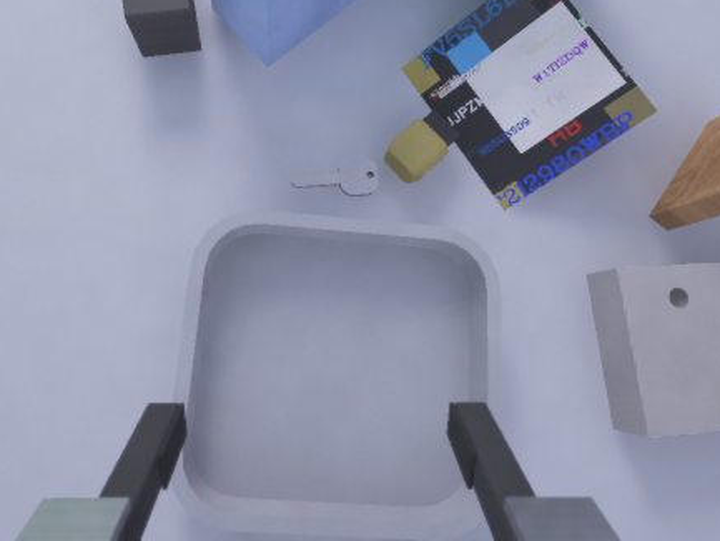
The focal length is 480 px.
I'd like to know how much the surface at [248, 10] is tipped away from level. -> 90 deg.
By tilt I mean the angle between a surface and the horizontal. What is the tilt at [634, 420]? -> 90 deg.
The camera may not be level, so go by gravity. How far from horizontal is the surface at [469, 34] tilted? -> 26 deg.
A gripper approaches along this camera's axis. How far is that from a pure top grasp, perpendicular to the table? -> 13 deg.
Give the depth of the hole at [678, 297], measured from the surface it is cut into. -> 0.3 in.
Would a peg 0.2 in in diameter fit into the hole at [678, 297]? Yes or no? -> Yes.
